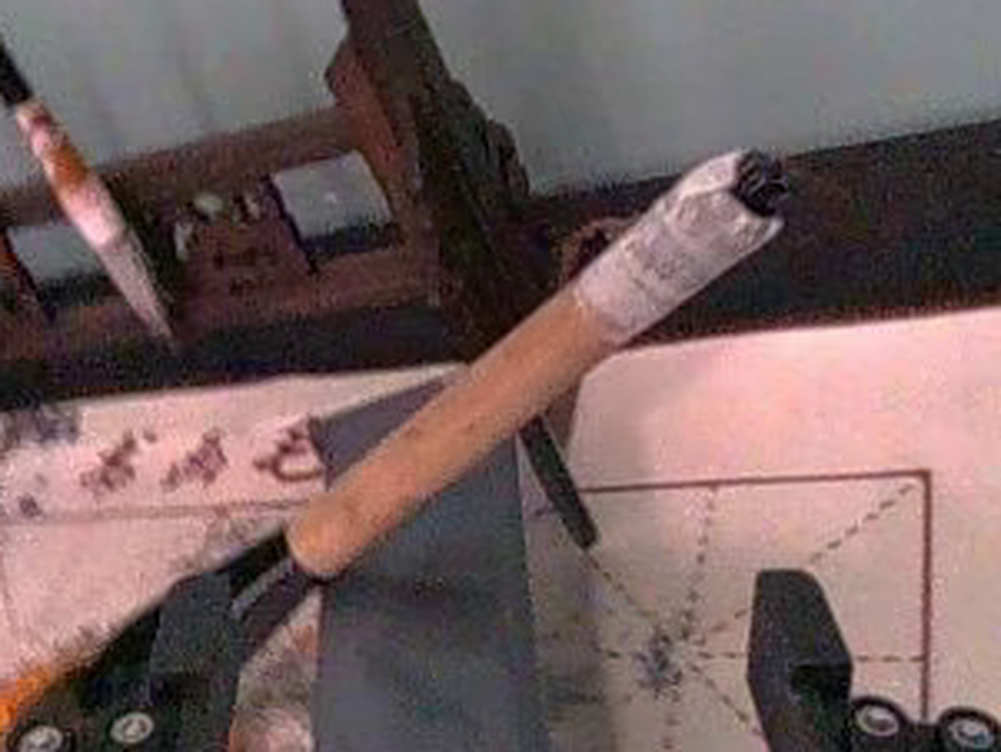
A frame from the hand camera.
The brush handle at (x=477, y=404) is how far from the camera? 0.219 metres.
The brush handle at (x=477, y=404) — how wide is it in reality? 0.014 metres.
